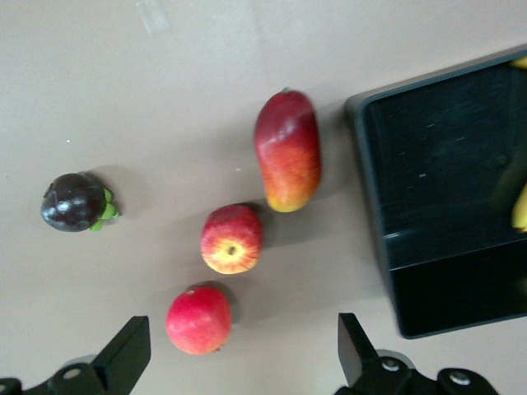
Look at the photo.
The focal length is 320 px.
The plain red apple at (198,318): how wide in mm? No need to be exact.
About 79 mm
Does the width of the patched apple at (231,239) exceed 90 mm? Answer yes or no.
No
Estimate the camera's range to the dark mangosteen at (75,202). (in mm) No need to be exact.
About 322 mm
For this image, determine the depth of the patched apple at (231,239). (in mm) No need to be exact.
About 320 mm
